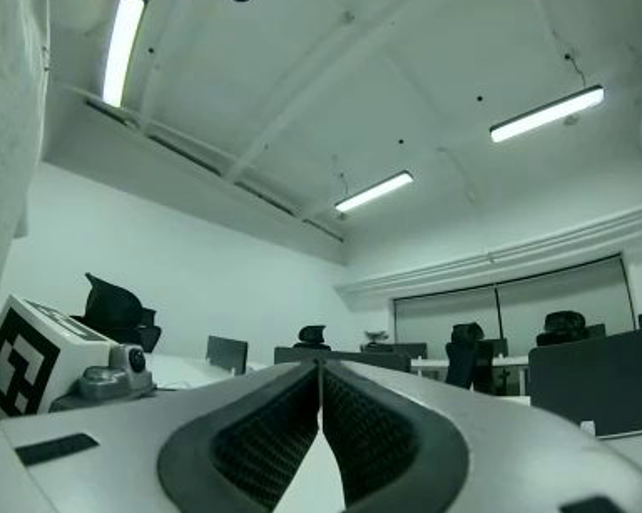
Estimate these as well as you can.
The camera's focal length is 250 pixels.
### Which object, the spot at (x=427, y=234) or the spot at (x=280, y=47), has more distance to the camera? Tell me briefly.
That would be the spot at (x=427, y=234).

### So how far away from us is the spot at (x=281, y=69) in this picture? Tell me briefly.
I'd estimate 7.1 ft.

### For this image, is the camera closer to the spot at (x=318, y=226) or not, when compared with the spot at (x=388, y=161)? True or false?
false

### Distance of the spot at (x=366, y=308) from the lens? Tell me briefly.
I'd say 15.3 ft.

### What depth would a depth sensor at the camera report for the spot at (x=194, y=151)? Tell me briefly.
The camera is 11.0 ft from the spot at (x=194, y=151).

